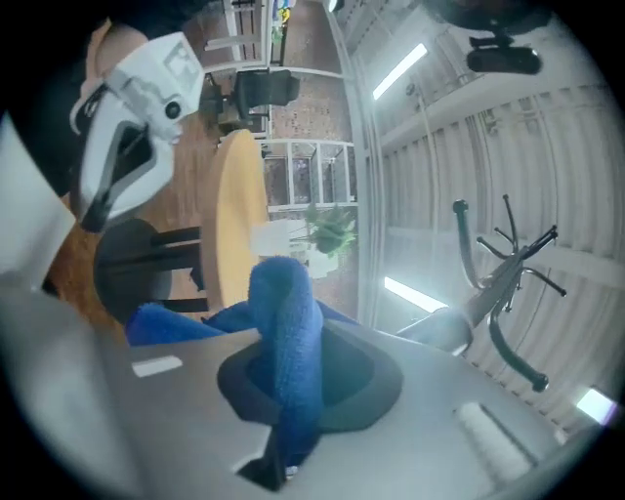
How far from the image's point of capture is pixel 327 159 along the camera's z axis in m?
2.17

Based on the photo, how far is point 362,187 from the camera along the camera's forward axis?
9.229 feet

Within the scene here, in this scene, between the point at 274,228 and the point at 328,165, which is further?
the point at 328,165

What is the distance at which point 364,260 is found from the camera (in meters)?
3.07

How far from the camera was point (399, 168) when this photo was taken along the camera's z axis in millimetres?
2347

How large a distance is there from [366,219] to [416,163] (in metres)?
1.40

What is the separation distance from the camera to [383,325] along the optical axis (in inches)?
119.55

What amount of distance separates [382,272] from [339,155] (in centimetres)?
232.3

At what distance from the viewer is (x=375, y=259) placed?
2.83m

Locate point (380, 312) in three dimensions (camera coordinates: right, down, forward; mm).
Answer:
(1512, 1509, 3115)

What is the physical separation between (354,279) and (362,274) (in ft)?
0.73

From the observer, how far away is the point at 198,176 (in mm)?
1212

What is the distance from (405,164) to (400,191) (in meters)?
0.51

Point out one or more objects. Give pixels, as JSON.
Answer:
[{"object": "cloth", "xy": [288, 332]}]

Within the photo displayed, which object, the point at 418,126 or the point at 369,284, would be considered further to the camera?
the point at 369,284

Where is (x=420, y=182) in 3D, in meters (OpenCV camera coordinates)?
(1.710, -1.066, 1.990)

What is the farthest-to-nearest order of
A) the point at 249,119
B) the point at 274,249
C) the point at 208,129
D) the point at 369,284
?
the point at 369,284 > the point at 249,119 > the point at 208,129 > the point at 274,249

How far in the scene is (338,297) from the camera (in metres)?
3.14
